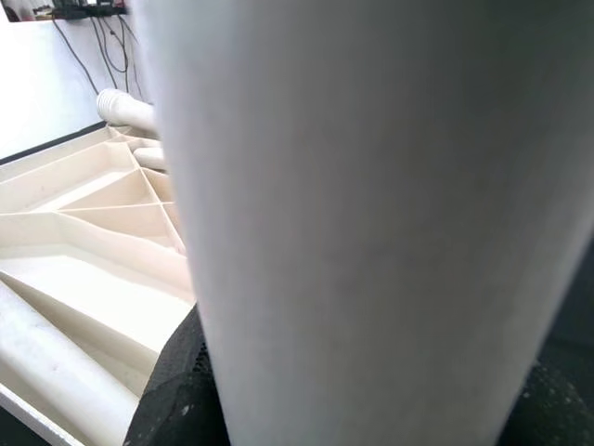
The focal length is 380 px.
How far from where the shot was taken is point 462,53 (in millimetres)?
39

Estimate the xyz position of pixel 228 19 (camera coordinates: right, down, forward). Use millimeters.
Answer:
(-8, -23, 41)

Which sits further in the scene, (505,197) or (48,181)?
(48,181)

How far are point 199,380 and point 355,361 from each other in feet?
0.087

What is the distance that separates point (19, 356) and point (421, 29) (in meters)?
0.263

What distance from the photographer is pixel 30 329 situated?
0.230 m

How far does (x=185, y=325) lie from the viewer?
0.232ft

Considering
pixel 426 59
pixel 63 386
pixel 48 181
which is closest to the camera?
pixel 426 59

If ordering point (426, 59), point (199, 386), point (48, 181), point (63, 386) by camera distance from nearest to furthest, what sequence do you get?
point (426, 59) < point (199, 386) < point (63, 386) < point (48, 181)

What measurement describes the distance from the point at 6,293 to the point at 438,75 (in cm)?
31.9

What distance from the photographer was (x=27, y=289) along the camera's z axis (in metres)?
0.288

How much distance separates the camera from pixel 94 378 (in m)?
0.207

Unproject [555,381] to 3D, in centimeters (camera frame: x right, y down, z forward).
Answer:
(4.3, 2.7, 6.2)

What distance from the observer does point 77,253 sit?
34.0 centimetres

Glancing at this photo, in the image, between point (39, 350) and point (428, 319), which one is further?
point (39, 350)

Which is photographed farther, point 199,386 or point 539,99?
point 199,386

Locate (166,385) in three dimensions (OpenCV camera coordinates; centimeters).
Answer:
(-2.2, 2.7, 6.1)

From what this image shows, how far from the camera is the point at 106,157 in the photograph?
18.82 inches

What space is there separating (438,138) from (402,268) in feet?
0.055

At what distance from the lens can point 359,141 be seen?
4.3 cm

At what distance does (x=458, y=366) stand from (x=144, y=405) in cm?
4.9

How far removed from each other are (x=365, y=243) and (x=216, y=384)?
0.038 m

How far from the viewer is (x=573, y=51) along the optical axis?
0.039 m
